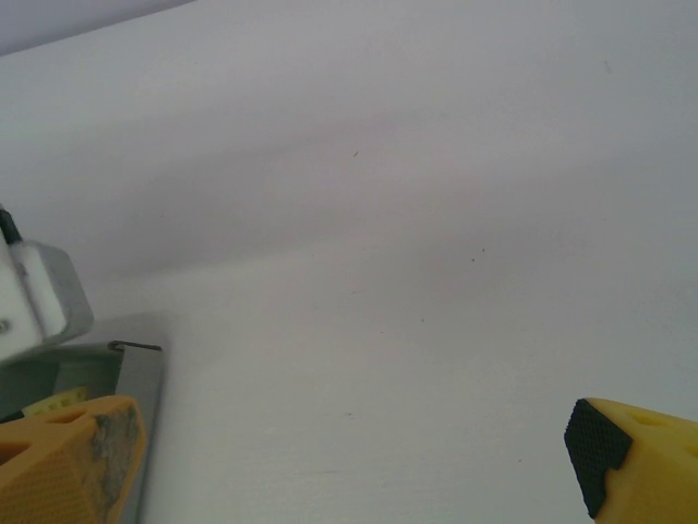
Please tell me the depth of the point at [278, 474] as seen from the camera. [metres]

The distance from the camera to the point at [278, 474] comes out to 0.258 metres.

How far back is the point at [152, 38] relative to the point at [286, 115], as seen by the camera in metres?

Along the optical axis, the point at [152, 38] lies beyond the point at [286, 115] by 0.094 metres.

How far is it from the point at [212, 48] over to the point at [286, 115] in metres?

Measured in 3D, the distance from the point at [212, 48] to the point at [286, 115] is 0.141 metres.

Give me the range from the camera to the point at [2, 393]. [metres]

The distance from the camera to the point at [2, 393] is 0.288 metres.

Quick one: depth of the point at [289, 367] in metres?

The point at [289, 367] appears at a camera distance of 0.285 metres.

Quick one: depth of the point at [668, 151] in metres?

The distance from the camera to the point at [668, 151] comes out to 0.285 metres.

